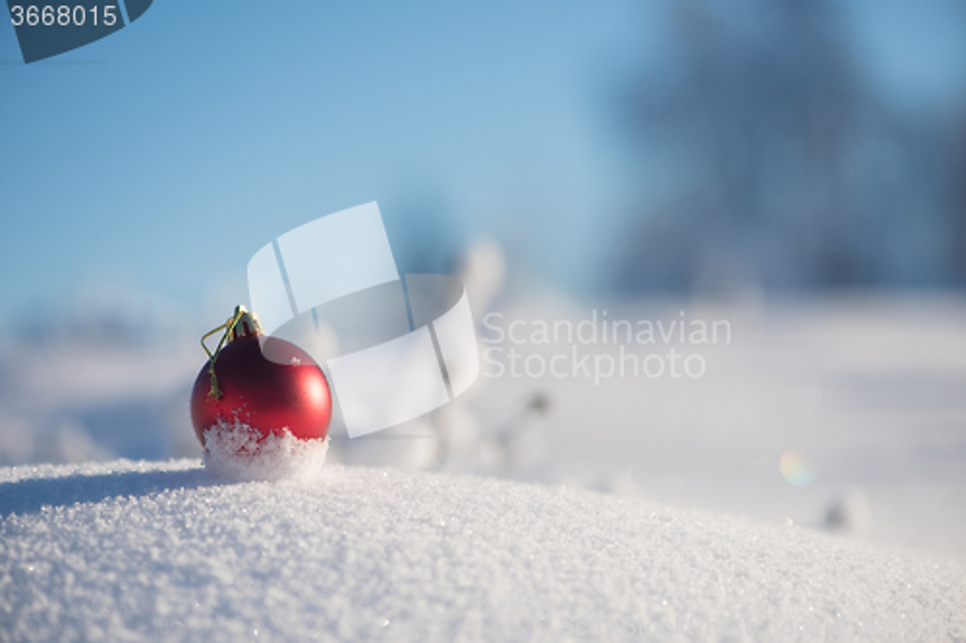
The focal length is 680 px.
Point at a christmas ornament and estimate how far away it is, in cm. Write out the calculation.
Pixel: (259, 385)
Opposite edges: (205, 365), (331, 412)
Size in the image = √((331 − 205)² + (412 − 365)²) = 134 px
True size ≈ 5.8 cm
Distance = focal length × true size / size in the image = 680 × 5.8 / 134 = 29.4 cm
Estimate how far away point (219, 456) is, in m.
0.292
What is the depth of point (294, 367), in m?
0.300
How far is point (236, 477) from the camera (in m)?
0.296
